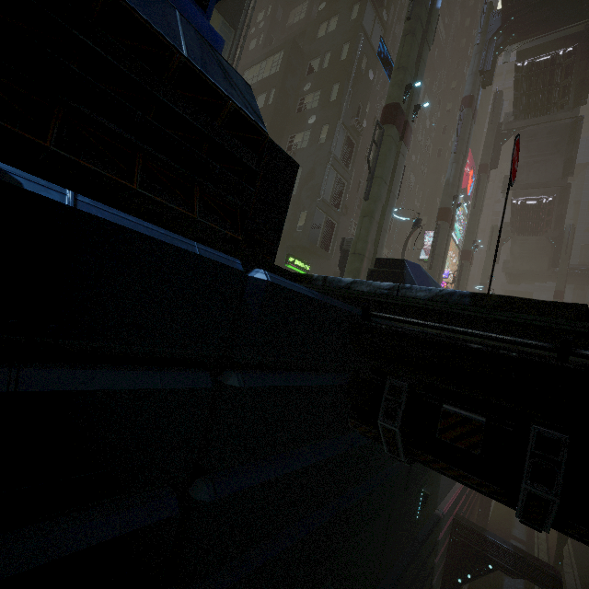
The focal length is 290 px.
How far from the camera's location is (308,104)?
2091 centimetres

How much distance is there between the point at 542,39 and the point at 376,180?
25.7 meters

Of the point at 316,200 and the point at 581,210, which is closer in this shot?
the point at 316,200

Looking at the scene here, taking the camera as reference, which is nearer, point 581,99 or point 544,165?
point 581,99

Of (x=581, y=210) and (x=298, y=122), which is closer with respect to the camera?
(x=298, y=122)

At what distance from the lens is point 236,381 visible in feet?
8.29

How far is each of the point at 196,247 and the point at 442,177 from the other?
41.1 meters

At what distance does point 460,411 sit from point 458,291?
1.45 m

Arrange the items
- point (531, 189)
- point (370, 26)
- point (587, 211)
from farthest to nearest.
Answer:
1. point (587, 211)
2. point (531, 189)
3. point (370, 26)

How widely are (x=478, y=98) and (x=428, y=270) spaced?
48.1 feet

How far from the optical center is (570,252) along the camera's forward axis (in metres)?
33.9

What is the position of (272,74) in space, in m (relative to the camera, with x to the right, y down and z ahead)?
(-1.59, -16.18, 21.62)

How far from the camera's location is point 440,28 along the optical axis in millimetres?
32250

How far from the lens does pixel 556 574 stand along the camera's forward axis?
1070 centimetres

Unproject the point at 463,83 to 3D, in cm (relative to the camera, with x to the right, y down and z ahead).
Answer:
(2136, -2672, 3725)

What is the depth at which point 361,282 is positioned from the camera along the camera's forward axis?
297cm

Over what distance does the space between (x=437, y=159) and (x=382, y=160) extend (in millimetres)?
28565

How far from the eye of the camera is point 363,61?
20.3 meters

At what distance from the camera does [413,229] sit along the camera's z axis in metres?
16.4

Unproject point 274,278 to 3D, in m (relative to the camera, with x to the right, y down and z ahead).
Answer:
(-0.18, -0.15, 2.72)

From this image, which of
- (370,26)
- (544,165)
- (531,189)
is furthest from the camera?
(531,189)

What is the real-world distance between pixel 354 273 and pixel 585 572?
87.4ft

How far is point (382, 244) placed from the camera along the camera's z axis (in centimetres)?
1404
